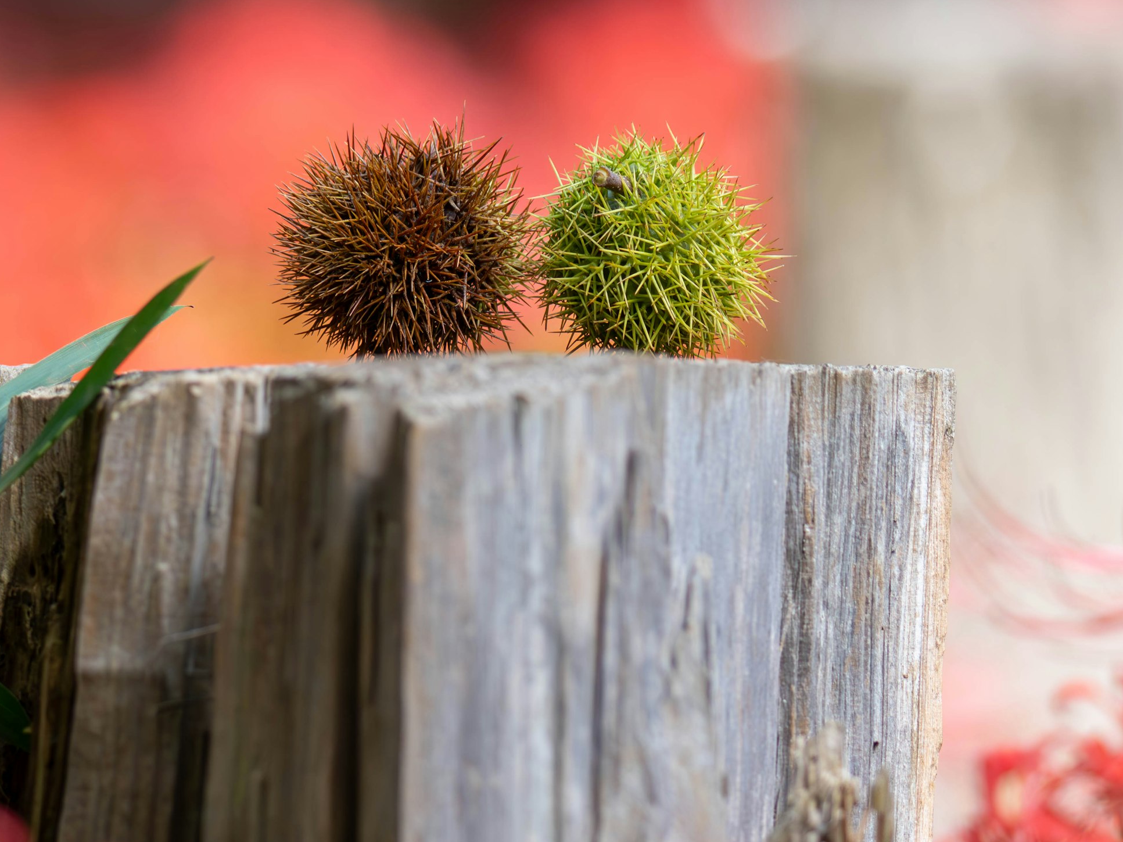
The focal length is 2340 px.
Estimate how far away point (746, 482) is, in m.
0.553
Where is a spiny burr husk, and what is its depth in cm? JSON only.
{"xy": [404, 243], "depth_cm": 55.1}
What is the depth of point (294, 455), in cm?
49.2
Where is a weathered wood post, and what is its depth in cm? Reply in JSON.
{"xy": [123, 602], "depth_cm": 51.9}
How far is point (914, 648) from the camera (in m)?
0.613
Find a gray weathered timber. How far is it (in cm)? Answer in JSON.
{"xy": [578, 724], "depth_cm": 50.6}
